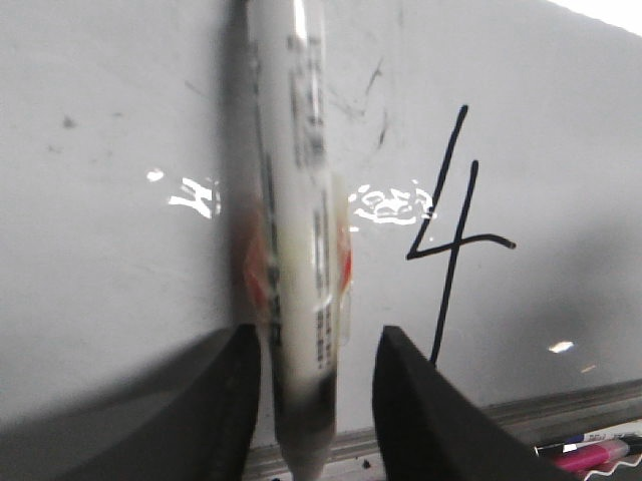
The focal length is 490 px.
Q: i need the depth for pixel (79, 132)
Give it in centimeters. Round it.
A: 10 cm
Q: Say which is nearer to the lens: pixel (256, 164) or pixel (378, 454).
A: pixel (256, 164)
Q: Pixel (298, 131) and pixel (441, 464): distance, in centimeters? Round it.
A: 6 cm
Q: How far is pixel (463, 157) from pixel (378, 454), in centimeters? Round it.
A: 10 cm
Q: What's the depth to pixel (156, 361), in centimeters? Round it.
A: 12 cm
Q: I need to know: is pixel (298, 131) nearer the camera than pixel (441, 464) is? Yes or no?
A: no
Q: distance from camera to pixel (463, 157), in centimeters? Round it.
A: 16 cm
Q: what is distance between pixel (256, 164) and pixel (156, 361)
Give it in centimeters. Round it.
A: 5 cm
